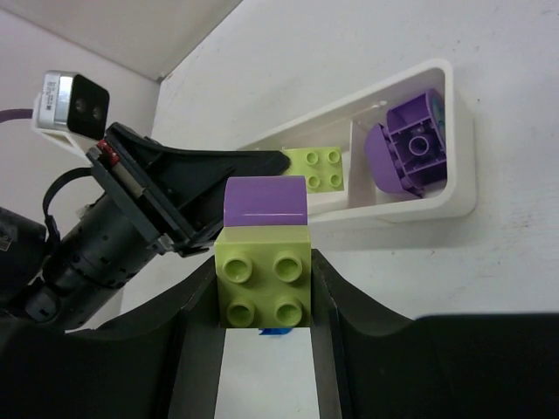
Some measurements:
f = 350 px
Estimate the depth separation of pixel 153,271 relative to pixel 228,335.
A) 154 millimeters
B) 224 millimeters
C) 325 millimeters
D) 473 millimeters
B)
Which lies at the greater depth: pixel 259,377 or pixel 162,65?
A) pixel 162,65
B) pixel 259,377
A)
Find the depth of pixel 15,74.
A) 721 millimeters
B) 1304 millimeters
A)
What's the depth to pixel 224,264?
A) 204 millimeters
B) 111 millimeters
B)
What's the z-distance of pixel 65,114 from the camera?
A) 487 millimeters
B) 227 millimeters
B)
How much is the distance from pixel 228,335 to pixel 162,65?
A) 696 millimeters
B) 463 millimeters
A)
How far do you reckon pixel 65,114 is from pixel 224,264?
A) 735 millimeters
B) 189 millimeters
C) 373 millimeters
B)
